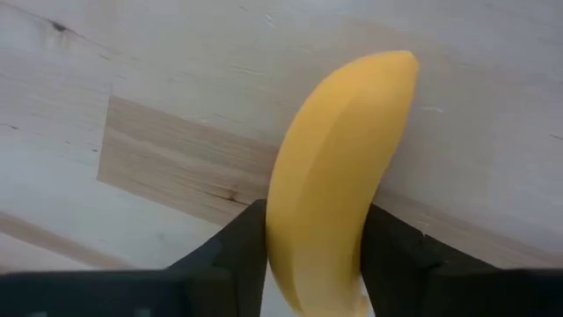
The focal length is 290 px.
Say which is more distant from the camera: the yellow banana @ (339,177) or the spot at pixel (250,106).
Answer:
spot at pixel (250,106)
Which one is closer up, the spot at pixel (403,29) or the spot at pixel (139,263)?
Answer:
spot at pixel (403,29)
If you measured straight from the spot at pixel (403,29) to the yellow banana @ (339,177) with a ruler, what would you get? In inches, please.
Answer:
2.1
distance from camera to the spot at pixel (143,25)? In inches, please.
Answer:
4.0
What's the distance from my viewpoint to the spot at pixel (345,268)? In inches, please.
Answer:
3.5
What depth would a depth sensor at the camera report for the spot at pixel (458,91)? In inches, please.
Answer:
3.7
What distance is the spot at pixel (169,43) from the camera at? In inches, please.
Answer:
4.0
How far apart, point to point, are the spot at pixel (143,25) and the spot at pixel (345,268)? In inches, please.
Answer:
4.3
